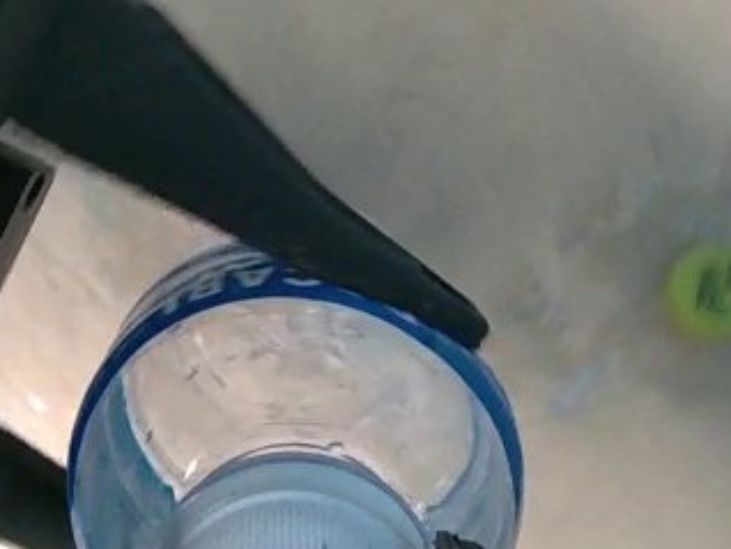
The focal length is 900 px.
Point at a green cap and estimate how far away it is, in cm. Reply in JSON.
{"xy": [713, 292], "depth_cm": 30.0}
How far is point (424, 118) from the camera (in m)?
0.336
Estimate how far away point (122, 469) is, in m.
0.127
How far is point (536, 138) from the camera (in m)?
0.326
